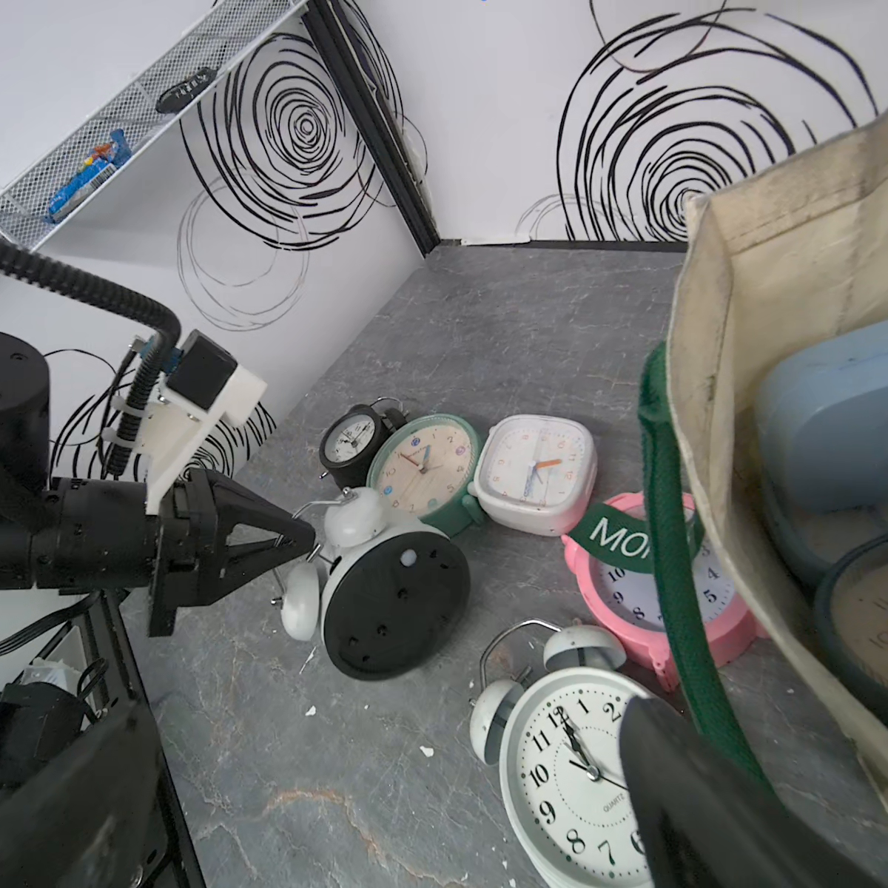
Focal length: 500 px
Q: With fingers that open to 4 centimeters, is the alarm clock located at x=538, y=464 narrow enough for the gripper to close around it? Yes or no?
A: no
Q: To move the alarm clock located at x=538, y=464 onto the spot where the pink clock located at x=621, y=593 is, which way and how far in camera left/right, up/down and forward/back?
A: right 3.0 centimeters; down 7.8 centimeters; back 8.7 centimeters
